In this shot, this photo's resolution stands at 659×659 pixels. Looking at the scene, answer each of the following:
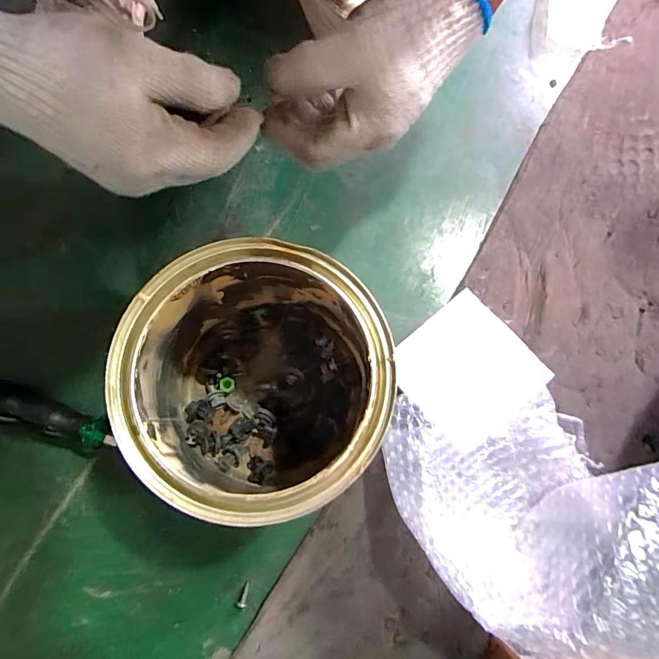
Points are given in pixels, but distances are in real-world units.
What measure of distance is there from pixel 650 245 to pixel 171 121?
45.4 centimetres

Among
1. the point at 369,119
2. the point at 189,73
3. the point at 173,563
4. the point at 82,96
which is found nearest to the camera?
the point at 82,96

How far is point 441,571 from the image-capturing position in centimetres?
29.9

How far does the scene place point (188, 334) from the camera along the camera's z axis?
1.197 feet

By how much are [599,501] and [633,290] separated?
22.7 cm

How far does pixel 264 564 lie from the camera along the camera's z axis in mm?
356

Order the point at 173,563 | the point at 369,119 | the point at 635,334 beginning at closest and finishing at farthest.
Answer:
the point at 369,119 → the point at 173,563 → the point at 635,334

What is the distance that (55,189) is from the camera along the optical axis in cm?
41.3

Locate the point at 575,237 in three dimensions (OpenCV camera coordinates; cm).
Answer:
(24.4, -9.2, 43.3)

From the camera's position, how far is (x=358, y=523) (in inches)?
14.29

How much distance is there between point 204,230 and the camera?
1.381ft

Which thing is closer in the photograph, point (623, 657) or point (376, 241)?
point (623, 657)

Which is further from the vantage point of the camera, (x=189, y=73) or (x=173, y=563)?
(x=173, y=563)

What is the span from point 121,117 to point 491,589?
1.203 ft

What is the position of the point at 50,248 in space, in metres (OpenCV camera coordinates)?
(-0.267, -0.078, 0.412)

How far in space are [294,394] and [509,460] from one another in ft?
0.616

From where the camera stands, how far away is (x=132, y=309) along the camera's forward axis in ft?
0.805

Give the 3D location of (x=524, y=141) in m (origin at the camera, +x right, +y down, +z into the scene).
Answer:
(0.207, -0.200, 0.462)

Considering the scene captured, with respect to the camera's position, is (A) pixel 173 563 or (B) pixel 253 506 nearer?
(B) pixel 253 506

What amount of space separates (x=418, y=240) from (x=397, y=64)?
0.200 metres

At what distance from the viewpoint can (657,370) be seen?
1.330 feet

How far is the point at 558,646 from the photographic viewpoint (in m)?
0.258
